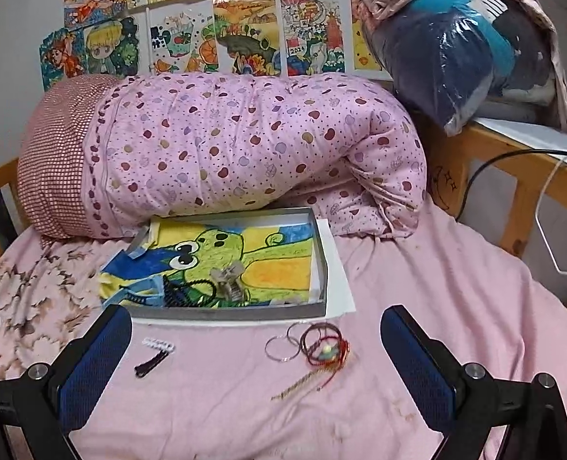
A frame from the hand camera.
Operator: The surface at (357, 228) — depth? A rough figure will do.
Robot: 0.54 meters.
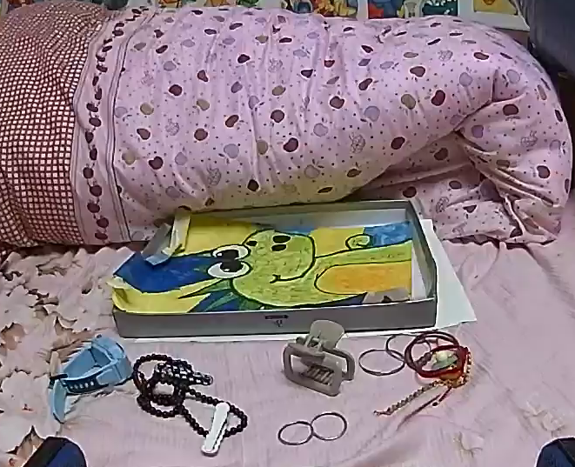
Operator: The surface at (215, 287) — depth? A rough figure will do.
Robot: 0.64 meters.
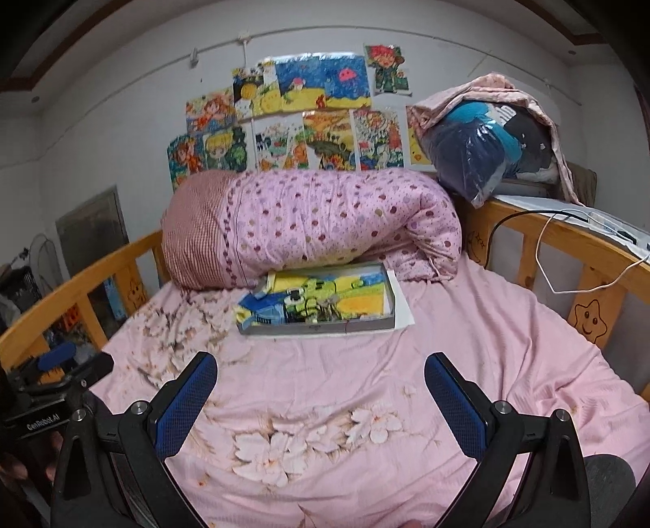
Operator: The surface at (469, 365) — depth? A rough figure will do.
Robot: 0.34 meters.
